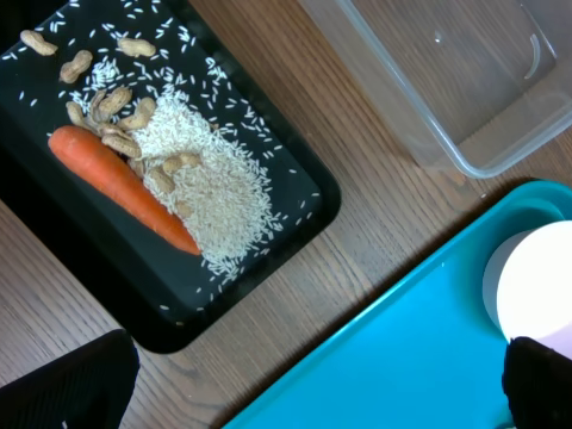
Input: Can you tell me which is farther away, the carrot at (124,188) or point (516,136)? Return JSON.
Output: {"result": "carrot at (124,188)"}
Input: Let me know the depth of the black tray at (22,167). Measure in inches. Return JSON.
Output: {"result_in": 12.5}
Input: How long would a straight line from point (516,136) to the carrot at (124,188) be in inches? Return JSON.
Output: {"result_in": 11.3}
Input: Please tell me the depth of point (410,298) as seen from the camera. Measure in inches. Return JSON.
Output: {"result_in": 12.8}
Input: What's the z-distance of point (473,309) from the camera in inches? Return JSON.
Output: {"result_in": 12.8}
Input: Please verify whether the lens is less than 30 inches from point (47,298). Return JSON.
Output: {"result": true}
